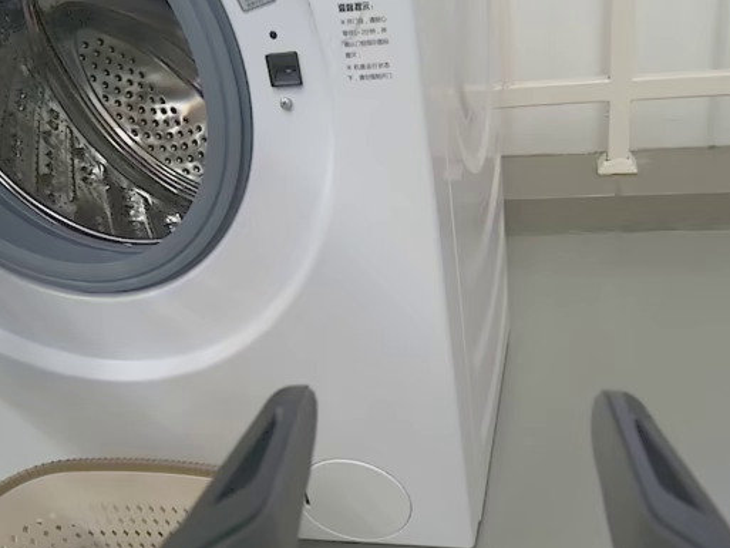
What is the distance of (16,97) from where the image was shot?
672 mm

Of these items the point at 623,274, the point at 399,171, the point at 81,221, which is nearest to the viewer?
the point at 399,171

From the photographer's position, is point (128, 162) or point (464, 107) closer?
point (464, 107)

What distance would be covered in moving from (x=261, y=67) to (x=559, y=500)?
503mm

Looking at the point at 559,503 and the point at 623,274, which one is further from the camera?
the point at 623,274

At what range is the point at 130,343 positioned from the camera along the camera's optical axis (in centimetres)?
62.7

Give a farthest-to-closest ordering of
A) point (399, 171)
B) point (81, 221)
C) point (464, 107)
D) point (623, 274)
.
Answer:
point (623, 274)
point (81, 221)
point (464, 107)
point (399, 171)

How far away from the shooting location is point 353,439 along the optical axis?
0.598 meters

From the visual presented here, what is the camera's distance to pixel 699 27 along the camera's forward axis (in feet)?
3.796

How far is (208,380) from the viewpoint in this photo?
60.6cm

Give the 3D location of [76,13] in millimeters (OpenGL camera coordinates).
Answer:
(-287, 260, -738)

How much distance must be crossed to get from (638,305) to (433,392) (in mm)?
559

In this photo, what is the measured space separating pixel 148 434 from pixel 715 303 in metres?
0.765

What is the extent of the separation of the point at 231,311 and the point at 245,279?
35 millimetres

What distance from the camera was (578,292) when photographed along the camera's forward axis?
41.62 inches

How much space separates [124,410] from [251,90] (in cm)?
32.5

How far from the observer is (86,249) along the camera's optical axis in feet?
2.037

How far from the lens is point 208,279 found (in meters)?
0.576

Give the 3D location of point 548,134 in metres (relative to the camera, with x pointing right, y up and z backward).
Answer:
(0.340, 0.260, -1.299)

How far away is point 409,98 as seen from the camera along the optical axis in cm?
44.2

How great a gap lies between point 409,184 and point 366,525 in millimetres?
342

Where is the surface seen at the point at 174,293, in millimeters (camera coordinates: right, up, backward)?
(-154, -16, -593)

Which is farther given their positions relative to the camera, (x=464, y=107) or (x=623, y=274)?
(x=623, y=274)
